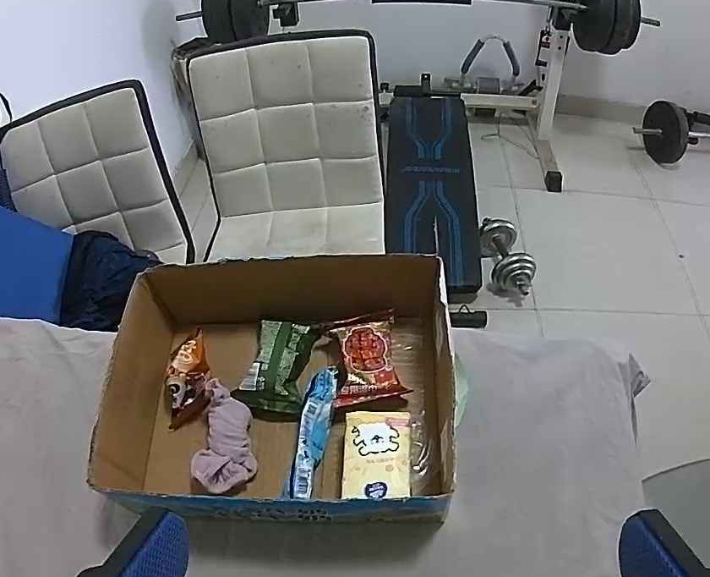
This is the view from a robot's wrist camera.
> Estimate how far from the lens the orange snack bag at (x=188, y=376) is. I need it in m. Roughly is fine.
around 0.53 metres
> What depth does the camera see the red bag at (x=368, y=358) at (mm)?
around 541 millimetres
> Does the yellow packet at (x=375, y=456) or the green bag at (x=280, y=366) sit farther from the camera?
the green bag
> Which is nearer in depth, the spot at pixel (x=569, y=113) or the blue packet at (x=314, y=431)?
the blue packet at (x=314, y=431)
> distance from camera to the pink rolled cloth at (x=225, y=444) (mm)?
around 487 millimetres
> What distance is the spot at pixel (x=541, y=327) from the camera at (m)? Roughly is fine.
around 1.44 metres
